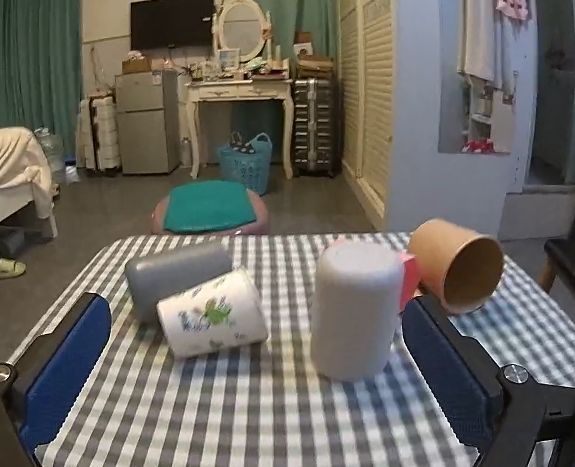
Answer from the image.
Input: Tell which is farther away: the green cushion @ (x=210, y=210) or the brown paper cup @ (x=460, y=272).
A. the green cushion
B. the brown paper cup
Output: A.
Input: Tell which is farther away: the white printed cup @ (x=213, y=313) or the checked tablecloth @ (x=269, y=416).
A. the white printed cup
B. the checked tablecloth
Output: A.
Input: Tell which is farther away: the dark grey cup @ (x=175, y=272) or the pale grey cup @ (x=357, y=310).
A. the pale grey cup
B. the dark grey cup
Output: B.
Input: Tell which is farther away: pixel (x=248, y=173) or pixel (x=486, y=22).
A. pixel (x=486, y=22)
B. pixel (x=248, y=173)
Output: B.
